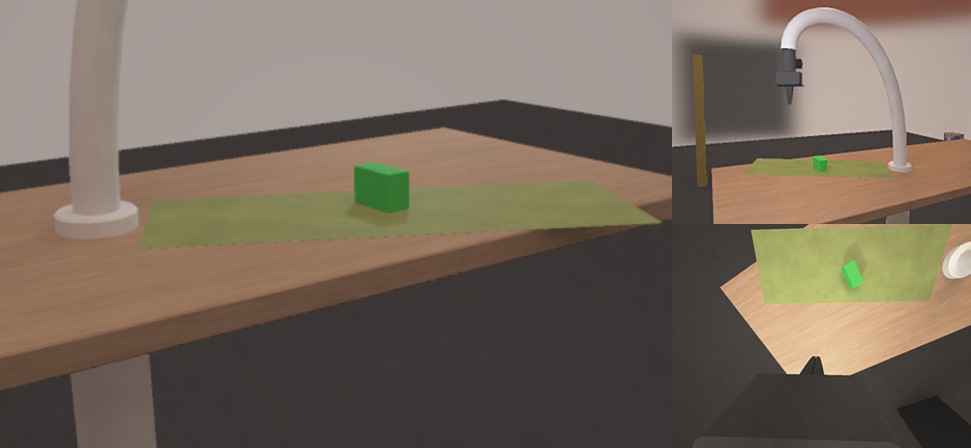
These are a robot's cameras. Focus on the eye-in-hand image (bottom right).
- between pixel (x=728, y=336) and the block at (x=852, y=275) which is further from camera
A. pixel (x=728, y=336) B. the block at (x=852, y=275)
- A
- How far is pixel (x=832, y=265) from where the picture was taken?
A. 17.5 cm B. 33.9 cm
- B
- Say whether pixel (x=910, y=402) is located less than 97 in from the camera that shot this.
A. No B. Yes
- B
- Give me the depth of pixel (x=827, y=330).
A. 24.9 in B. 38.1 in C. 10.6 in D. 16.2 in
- D
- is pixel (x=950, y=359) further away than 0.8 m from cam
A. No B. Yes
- B
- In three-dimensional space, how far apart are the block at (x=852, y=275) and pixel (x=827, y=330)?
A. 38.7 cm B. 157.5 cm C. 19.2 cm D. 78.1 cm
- C
